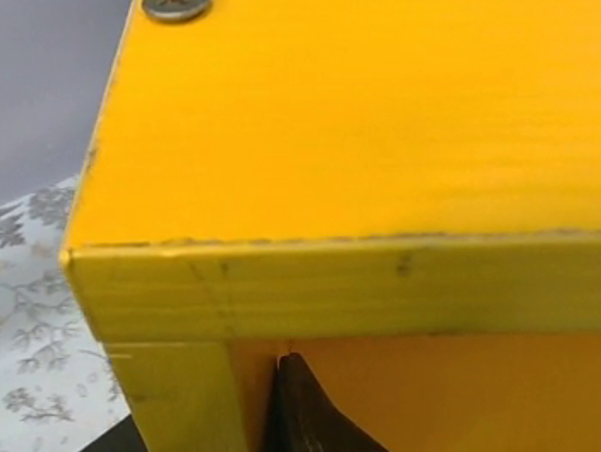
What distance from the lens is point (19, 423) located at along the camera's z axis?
41.9 cm

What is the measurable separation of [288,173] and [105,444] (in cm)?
5.3

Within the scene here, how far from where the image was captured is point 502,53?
6.8cm

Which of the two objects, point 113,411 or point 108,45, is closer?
point 113,411

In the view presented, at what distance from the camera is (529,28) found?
71mm

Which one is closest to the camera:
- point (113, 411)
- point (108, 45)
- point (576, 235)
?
point (576, 235)

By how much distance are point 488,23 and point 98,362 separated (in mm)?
429

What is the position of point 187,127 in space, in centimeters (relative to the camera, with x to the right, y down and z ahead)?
(-1.1, -0.9, 6.2)

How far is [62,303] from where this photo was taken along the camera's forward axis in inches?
19.30

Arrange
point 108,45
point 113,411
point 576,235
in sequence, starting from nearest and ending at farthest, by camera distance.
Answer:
point 576,235, point 113,411, point 108,45

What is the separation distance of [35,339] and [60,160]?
0.208m

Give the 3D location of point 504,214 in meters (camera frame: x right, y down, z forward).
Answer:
(0.016, -0.001, 0.054)

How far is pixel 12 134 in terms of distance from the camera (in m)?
0.595

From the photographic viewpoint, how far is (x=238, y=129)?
0.203ft

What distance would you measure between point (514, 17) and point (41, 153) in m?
0.606

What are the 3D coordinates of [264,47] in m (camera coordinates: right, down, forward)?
(-0.004, -0.018, 0.070)

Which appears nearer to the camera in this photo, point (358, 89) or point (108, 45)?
point (358, 89)

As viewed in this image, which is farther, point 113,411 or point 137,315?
point 113,411

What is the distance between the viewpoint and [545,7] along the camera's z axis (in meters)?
0.073

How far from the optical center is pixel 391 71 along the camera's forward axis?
6.7cm

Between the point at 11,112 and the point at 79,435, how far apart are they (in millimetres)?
312

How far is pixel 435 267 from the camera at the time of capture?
5.3 centimetres

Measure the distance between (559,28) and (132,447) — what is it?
7.1 cm
